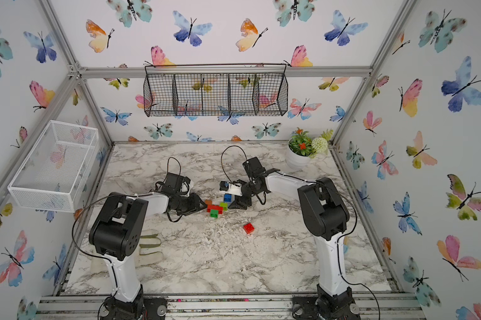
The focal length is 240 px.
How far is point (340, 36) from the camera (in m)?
0.88
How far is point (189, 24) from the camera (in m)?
0.84
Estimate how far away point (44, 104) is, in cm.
81.2
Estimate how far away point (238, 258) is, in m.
0.86
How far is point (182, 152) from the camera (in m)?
1.20
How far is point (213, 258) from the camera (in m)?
0.86
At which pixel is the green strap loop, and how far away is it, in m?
(147, 245), 0.890 m
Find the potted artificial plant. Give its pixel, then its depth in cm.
(302, 146), 100.3 cm
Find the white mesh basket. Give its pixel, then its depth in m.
(58, 166), 0.880 m
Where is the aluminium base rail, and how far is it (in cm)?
(52, 312), 76.1 cm
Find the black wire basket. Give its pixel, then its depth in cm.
(179, 90), 100.2 cm
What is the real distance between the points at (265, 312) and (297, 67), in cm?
90.5
